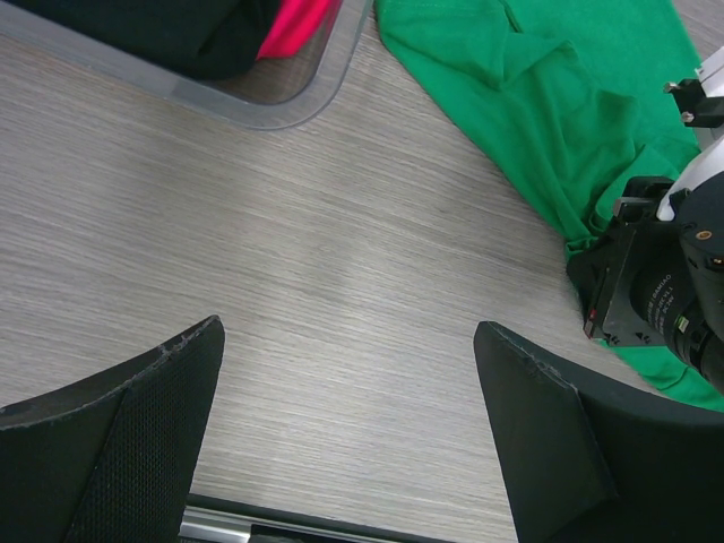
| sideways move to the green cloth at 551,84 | Right 15.0 centimetres |
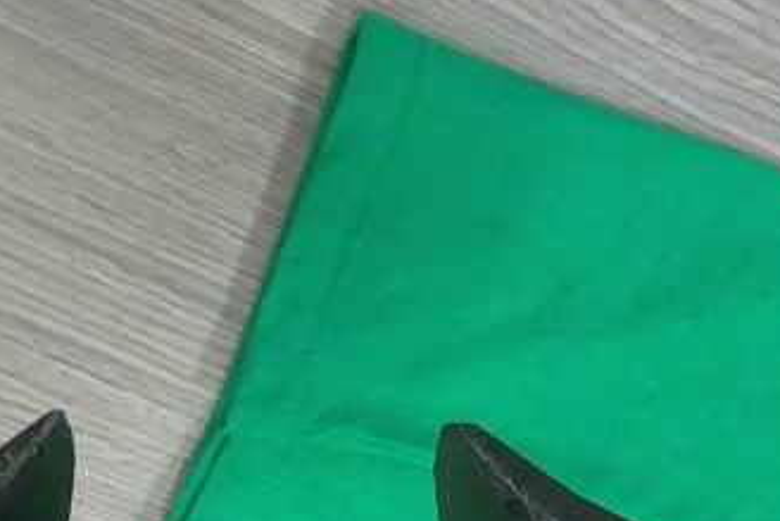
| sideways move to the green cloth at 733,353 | Right 12.5 centimetres |
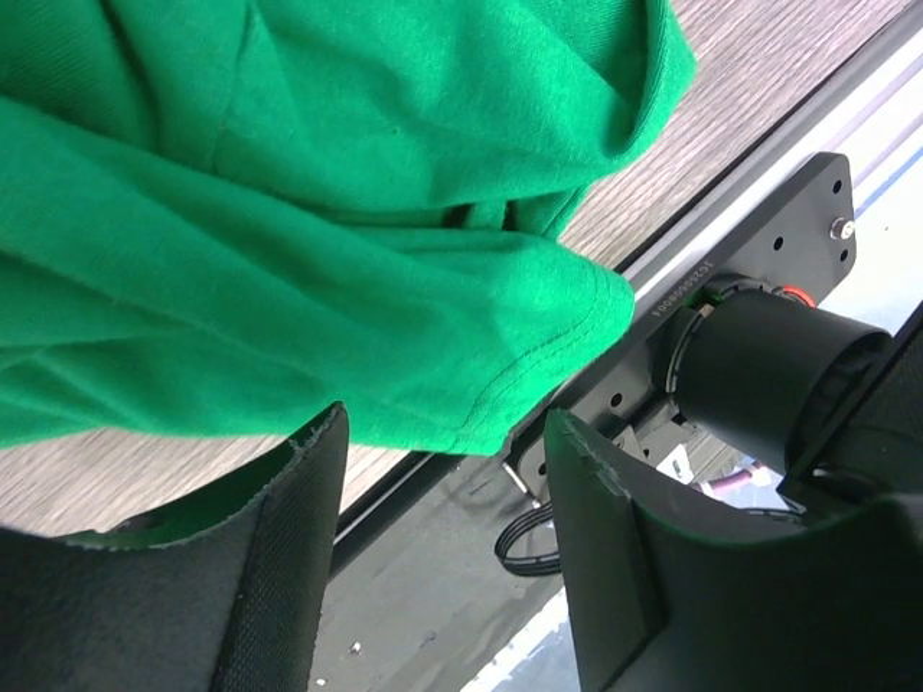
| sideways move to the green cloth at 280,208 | Left 3.1 centimetres |
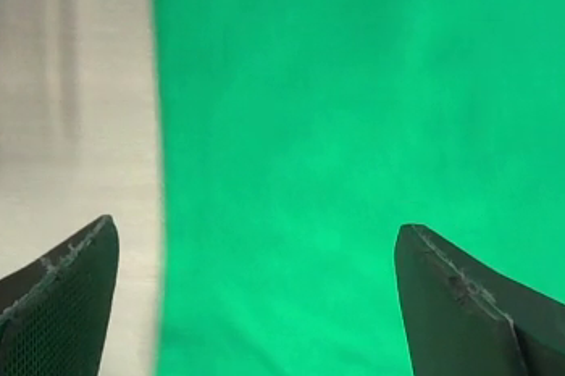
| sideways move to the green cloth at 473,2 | Right 8.8 centimetres |
